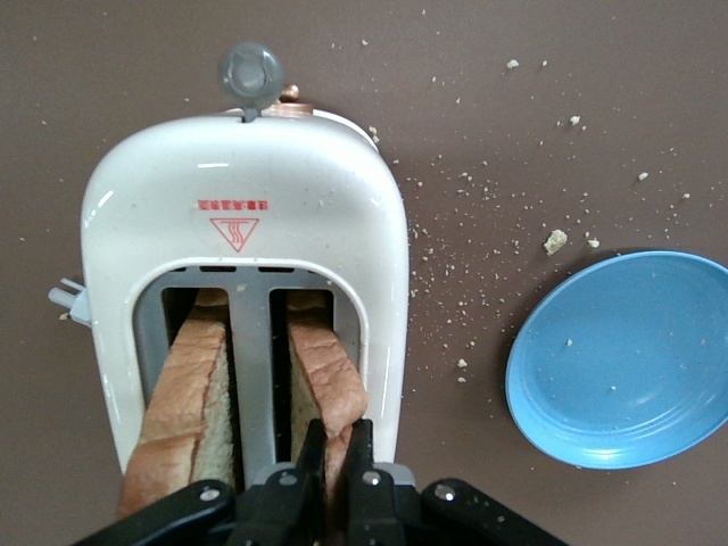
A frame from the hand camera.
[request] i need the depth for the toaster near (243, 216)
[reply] 0.162 meters.
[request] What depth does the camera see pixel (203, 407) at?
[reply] 0.154 meters.
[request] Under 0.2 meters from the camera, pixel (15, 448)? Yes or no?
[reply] No.
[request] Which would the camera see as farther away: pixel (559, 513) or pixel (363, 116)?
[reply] Pixel (559, 513).
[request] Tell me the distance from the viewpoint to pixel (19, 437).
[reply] 0.400 meters.
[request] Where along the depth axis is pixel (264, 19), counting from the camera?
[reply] 0.282 meters.
